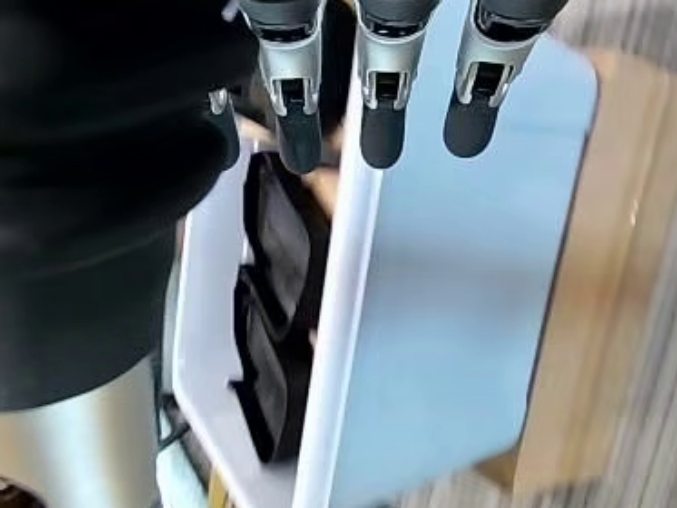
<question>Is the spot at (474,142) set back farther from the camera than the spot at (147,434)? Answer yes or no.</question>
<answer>Yes</answer>
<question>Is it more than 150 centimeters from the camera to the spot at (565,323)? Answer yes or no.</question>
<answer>No</answer>
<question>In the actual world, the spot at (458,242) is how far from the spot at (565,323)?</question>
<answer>Best guess: 22.3 centimeters.</answer>
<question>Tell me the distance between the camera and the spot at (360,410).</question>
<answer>The spot at (360,410) sits about 49.2 centimeters away.</answer>
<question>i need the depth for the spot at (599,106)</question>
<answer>It's about 58.2 centimeters away.</answer>
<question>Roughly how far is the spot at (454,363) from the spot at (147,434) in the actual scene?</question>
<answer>Estimated: 50.4 centimeters.</answer>
